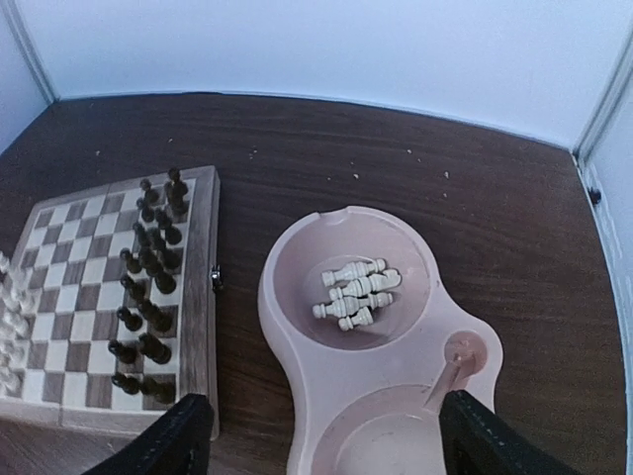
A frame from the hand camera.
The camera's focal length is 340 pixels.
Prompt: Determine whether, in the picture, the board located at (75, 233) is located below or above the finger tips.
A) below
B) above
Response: B

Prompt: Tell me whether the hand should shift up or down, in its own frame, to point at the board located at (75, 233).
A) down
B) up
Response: A

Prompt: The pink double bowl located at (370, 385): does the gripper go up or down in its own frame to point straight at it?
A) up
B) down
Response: B

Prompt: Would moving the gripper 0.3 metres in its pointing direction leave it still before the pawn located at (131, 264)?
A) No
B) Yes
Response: A

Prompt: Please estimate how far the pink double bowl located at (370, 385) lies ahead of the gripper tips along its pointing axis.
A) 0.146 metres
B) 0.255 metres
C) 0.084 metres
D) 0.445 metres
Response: C

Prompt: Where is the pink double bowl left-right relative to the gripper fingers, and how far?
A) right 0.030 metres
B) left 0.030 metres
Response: A

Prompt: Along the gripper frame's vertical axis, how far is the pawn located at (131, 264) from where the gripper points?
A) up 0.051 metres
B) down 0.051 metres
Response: B

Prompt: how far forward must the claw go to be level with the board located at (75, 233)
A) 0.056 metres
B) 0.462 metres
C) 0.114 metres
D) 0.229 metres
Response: D

